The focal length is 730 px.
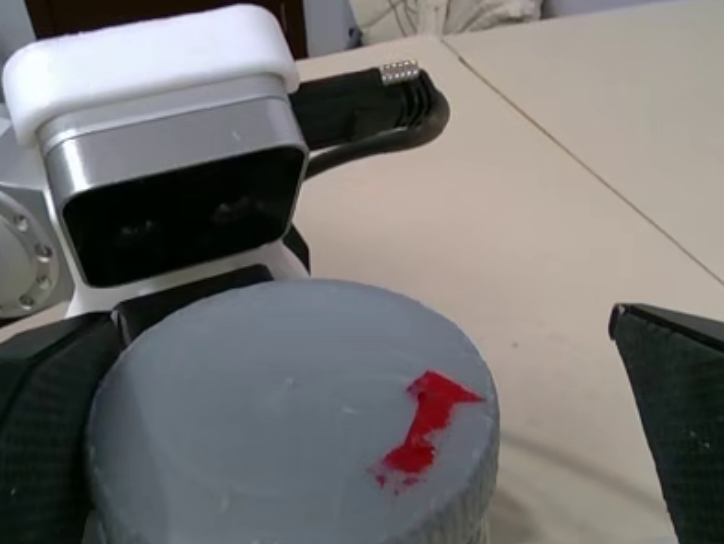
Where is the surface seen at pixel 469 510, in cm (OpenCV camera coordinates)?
(1.0, 2.3, 7.2)

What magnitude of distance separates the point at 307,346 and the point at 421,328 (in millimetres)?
14

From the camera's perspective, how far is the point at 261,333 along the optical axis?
89 mm

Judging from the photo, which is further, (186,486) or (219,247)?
(219,247)

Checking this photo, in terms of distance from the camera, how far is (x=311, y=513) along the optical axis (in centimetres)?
6.8

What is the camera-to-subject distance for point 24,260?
0.721 ft

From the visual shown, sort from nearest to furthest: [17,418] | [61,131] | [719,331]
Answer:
[17,418] → [719,331] → [61,131]

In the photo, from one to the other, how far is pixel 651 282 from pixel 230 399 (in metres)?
0.379

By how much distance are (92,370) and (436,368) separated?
0.040 metres

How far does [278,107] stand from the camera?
0.390 feet

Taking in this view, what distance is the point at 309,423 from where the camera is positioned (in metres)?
0.076

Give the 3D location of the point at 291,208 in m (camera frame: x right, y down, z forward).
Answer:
(-0.013, -0.012, 0.134)

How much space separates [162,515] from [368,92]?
107mm

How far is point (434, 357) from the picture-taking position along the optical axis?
0.277 feet

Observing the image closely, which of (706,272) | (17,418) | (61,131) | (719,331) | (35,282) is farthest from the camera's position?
(706,272)

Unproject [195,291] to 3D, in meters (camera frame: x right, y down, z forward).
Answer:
(-0.033, 0.004, 0.141)

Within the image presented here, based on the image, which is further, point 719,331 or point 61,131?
point 61,131

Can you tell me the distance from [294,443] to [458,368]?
21 mm

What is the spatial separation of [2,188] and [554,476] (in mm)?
241

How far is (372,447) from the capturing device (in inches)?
2.88

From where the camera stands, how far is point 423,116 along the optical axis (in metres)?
0.159

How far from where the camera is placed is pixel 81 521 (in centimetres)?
7.7
